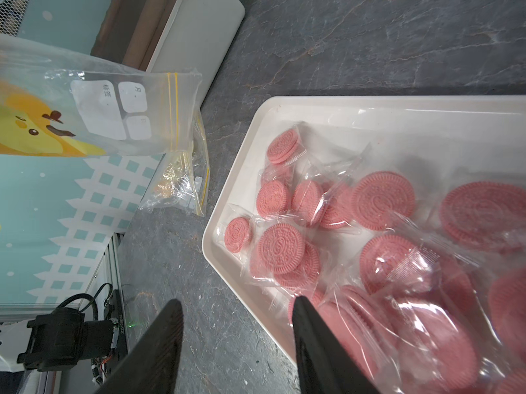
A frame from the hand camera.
you're the gripper. is the white tray near (231,177) less than 0.31 metres from your fingertips? (yes/no) Yes
